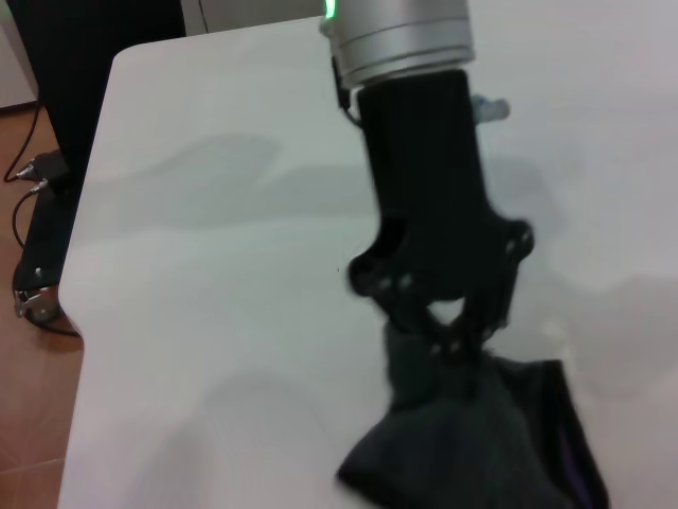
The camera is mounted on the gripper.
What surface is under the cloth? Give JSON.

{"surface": "white table"}

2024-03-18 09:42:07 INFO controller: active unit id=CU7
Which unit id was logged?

The unit id is CU7.

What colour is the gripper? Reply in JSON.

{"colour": "black"}

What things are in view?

A robot arm with a black gripper, a dark cloth, a white table, some black cables and a reddish-brown floor are in view.

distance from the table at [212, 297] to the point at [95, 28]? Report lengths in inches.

Roughly 38.9 inches in a straight line.

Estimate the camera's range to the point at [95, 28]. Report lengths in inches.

About 47.1 inches.

